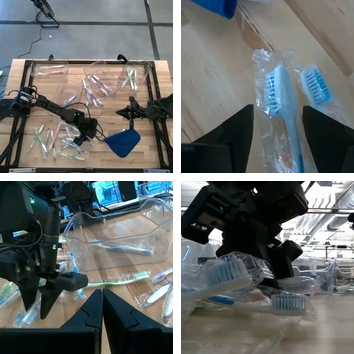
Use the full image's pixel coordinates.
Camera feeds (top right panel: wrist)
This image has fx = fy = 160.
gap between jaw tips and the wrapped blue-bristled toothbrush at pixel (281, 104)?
1.2 cm
